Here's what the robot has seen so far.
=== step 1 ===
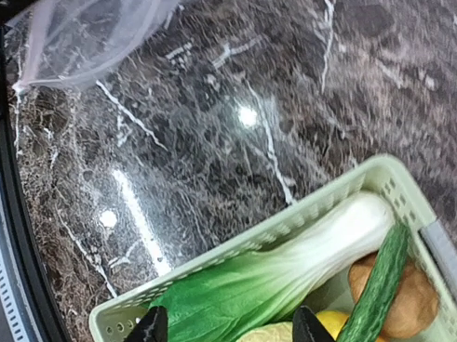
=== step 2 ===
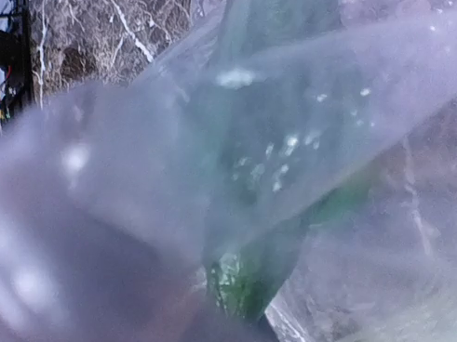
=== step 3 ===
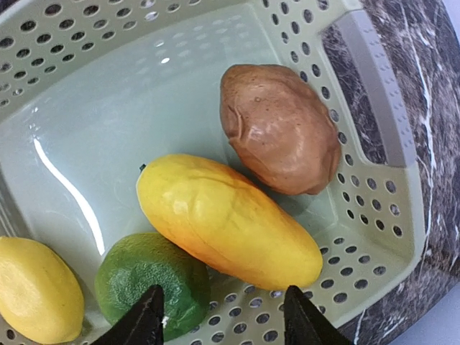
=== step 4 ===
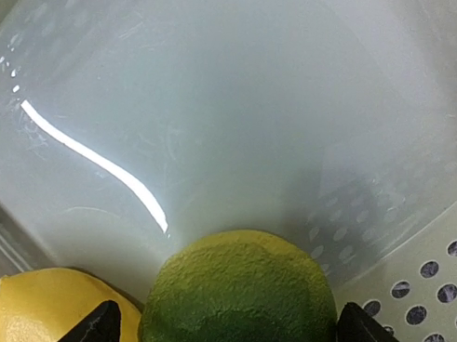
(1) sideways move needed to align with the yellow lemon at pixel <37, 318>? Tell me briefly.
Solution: Around 74 mm to the left.
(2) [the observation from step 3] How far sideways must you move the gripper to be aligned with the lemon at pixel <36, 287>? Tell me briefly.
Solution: I'd say 119 mm to the left.
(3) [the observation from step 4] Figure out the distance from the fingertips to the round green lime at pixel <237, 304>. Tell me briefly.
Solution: About 16 mm straight-line.
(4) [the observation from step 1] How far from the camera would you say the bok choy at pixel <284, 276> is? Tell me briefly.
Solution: Approximately 234 mm.
